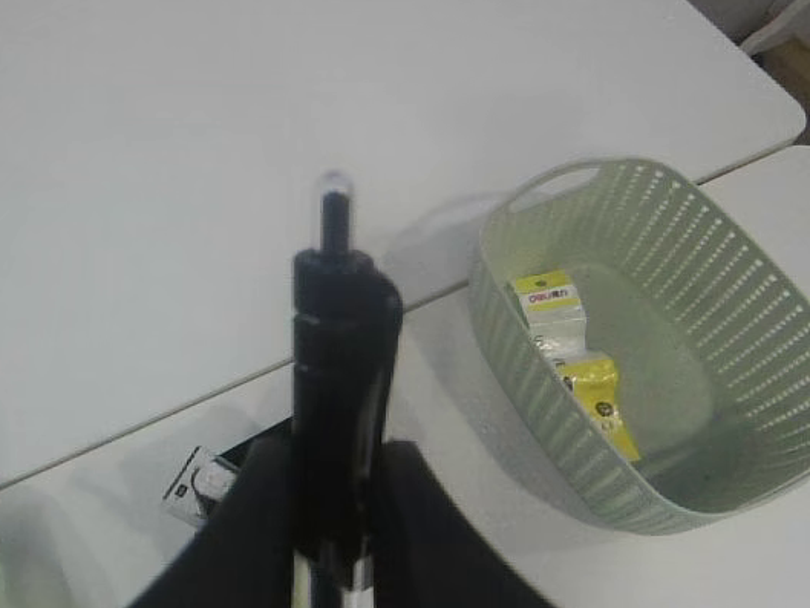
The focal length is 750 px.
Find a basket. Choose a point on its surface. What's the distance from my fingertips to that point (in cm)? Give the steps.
Where the fingertips would meet: at (335, 495), depth ≈ 12.0 cm
Basket: at (718, 262), depth ≈ 47.4 cm
Forward = object depth - fingertip depth = 47.4 - 12.0 = 35.4 cm
Right of the fingertips ≈ 24.6 cm
Down from the fingertips ≈ -5.3 cm
Distance = √(forward² + right² + down²) = √(35.4² + 24.6² + (-5.3)²) = 43.4 cm
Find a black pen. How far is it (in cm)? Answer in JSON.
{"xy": [336, 340], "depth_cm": 10.3}
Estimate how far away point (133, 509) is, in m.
0.444
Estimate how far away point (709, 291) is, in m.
0.487
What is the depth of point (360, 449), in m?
0.110
